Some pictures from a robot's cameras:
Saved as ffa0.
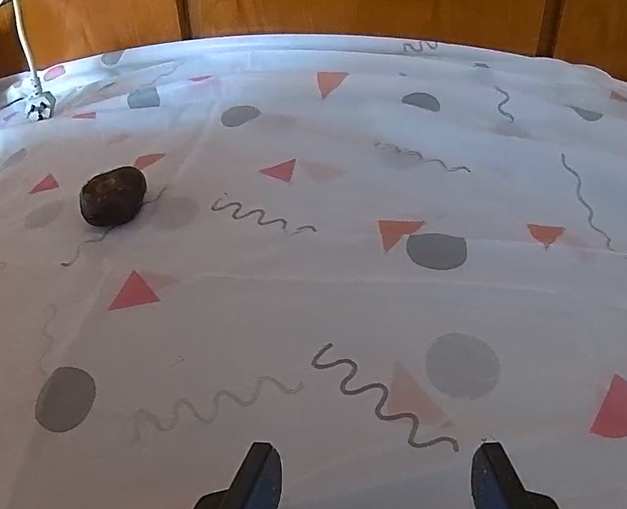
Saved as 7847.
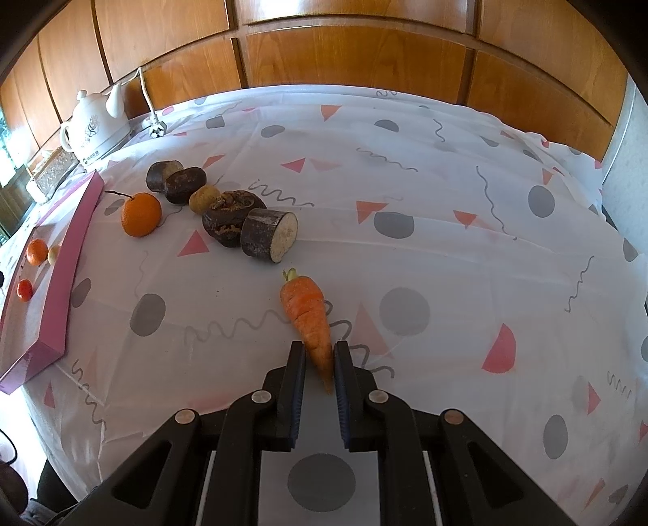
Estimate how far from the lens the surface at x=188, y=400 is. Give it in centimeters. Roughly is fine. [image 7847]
11

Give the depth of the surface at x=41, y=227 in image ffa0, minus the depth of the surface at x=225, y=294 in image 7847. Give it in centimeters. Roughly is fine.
12

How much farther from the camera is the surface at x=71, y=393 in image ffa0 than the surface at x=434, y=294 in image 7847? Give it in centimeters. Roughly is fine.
3

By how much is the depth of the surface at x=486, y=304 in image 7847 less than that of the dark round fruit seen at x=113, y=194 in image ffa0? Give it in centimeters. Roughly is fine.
11

